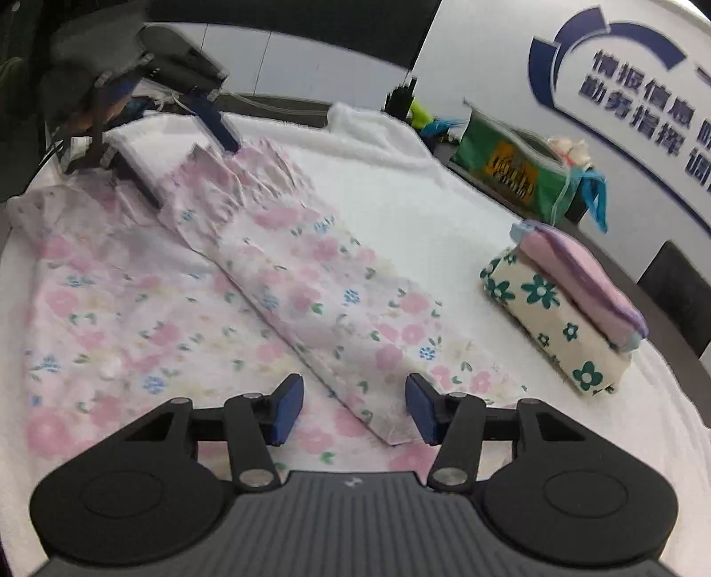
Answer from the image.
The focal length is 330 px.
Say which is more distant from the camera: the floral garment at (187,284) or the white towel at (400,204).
the white towel
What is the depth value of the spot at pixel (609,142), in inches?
63.6 in
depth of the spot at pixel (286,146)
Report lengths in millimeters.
438 mm
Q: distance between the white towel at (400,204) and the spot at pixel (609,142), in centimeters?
234.8 cm
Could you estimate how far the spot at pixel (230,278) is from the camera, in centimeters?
21.1 cm
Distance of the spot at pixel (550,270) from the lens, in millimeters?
243 mm
